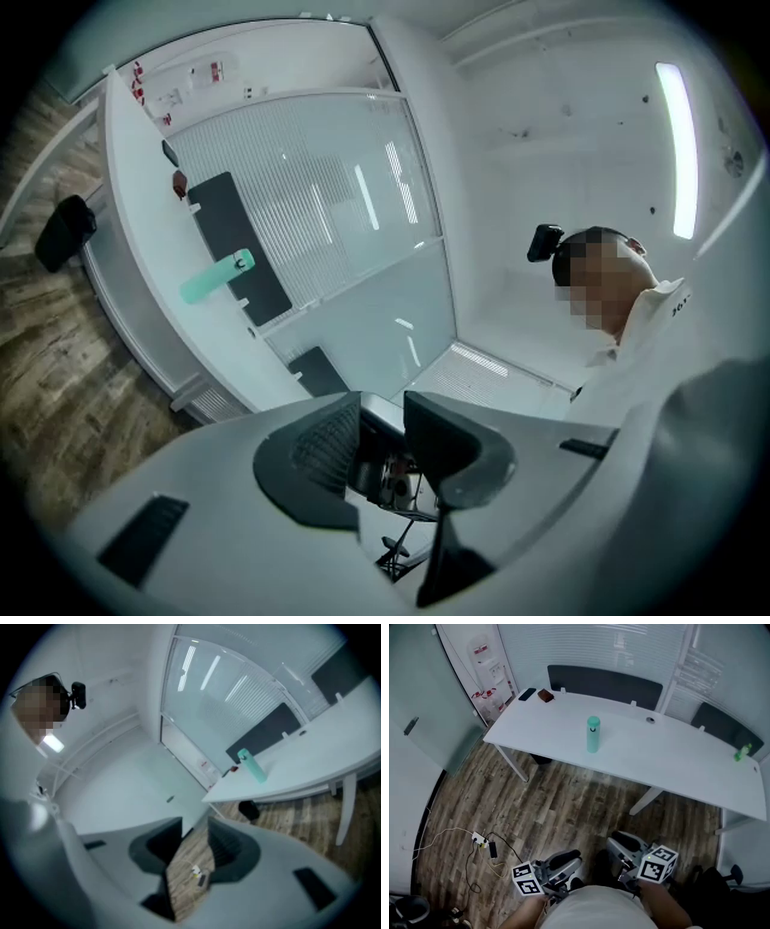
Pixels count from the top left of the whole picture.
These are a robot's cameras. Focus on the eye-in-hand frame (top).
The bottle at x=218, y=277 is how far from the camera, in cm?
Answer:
about 38.8 cm
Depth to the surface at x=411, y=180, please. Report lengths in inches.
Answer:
about 49.7 in
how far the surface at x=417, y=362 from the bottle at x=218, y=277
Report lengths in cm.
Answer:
about 176.6 cm
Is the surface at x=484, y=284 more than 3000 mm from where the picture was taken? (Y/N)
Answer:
N
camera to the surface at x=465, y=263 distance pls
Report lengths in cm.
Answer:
about 181.8 cm
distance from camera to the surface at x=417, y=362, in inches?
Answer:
about 71.7 in
